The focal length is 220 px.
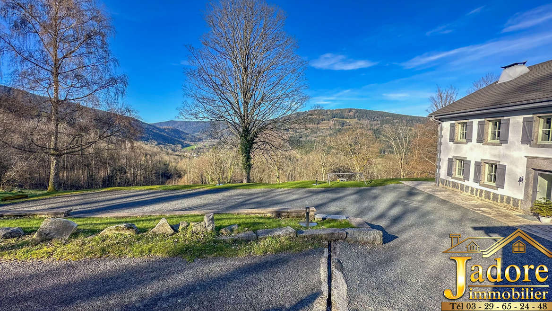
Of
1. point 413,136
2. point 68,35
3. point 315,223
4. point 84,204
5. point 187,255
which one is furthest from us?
point 413,136

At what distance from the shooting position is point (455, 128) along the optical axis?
37.6 feet

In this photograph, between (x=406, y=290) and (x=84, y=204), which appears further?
(x=84, y=204)

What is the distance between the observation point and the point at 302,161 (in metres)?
30.9

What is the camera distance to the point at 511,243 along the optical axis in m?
5.18

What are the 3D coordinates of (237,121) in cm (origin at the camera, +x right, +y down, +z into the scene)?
(-245, -214, 1397)

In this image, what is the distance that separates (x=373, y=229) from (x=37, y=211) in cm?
984

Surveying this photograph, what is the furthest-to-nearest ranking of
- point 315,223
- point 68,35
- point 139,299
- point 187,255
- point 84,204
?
point 68,35
point 84,204
point 315,223
point 187,255
point 139,299

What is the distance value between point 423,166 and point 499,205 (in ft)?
52.3

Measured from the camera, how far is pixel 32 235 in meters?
4.79

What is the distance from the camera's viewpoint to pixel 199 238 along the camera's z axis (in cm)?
472

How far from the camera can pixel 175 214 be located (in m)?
6.34

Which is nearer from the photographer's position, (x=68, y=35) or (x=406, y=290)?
(x=406, y=290)

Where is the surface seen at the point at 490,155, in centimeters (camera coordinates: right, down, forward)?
(903, -2, 924)

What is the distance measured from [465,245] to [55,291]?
779cm

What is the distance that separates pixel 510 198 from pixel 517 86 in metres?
5.08

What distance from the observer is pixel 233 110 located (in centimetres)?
1340

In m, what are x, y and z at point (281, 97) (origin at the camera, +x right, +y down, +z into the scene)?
(0.34, -3.62, 13.66)

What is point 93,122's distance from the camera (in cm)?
1062

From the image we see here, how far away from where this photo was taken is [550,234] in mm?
5878

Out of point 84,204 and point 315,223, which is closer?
point 315,223

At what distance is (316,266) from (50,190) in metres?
14.4

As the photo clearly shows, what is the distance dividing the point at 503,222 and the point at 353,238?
5591 mm
